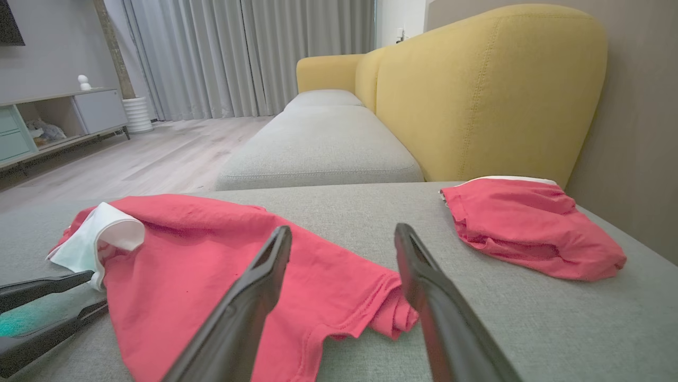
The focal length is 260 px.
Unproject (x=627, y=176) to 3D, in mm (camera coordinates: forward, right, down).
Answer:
(495, 578, -71)

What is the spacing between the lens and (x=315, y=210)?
363 mm

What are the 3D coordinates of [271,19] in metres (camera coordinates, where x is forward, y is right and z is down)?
(3.017, -0.801, -2.260)

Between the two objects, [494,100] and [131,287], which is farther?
[494,100]

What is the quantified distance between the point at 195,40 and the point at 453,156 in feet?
12.225

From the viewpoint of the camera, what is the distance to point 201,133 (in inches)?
105.52

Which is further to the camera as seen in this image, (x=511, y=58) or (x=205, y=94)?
(x=205, y=94)

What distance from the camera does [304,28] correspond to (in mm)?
3076

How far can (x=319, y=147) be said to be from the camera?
2.372ft

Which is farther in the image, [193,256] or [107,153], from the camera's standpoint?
[107,153]

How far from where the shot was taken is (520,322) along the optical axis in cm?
20.7

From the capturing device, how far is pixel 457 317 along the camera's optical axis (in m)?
0.065

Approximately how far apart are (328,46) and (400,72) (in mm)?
2649

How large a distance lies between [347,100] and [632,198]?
158.7cm

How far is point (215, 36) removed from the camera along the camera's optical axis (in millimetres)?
3072

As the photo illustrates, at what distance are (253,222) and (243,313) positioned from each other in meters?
0.212

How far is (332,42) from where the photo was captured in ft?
10.352

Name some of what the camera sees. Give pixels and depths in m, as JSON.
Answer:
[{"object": "yellow backrest", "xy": [476, 95], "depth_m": 0.529}]
